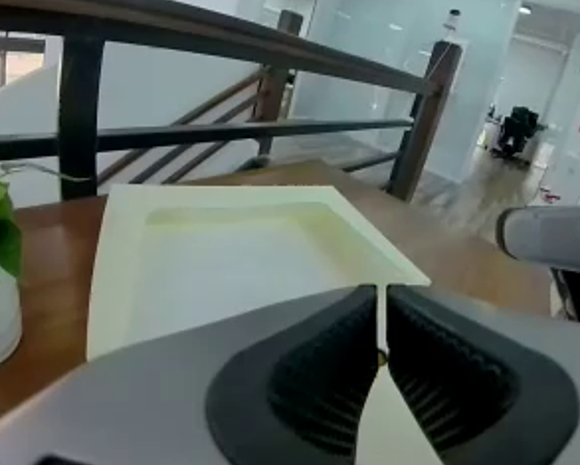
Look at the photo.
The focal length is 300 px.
1. I need the depth offset of point (438, 80) relative to the tray at (115, 278), please. Measure in feet. Format: JSON
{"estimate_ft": 3.7}
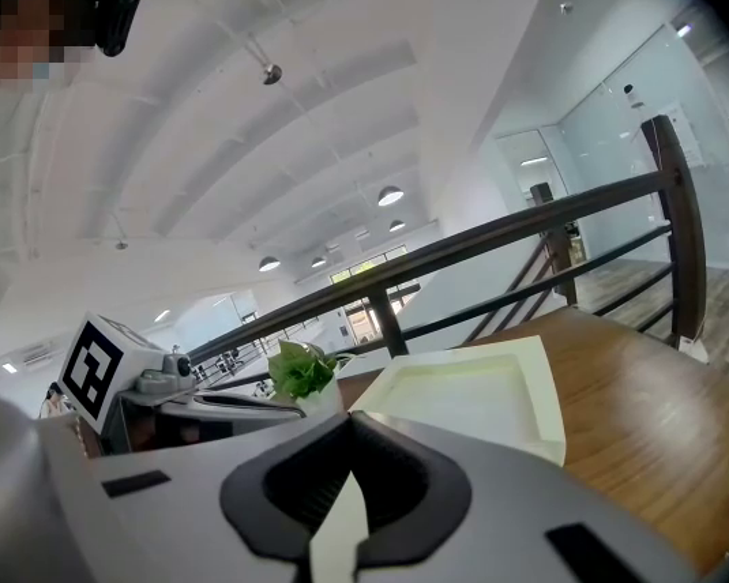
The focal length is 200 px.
2. I need the depth offset of point (259, 169) relative to the tray at (483, 388), please. Measure in feet. Format: JSON
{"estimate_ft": 9.5}
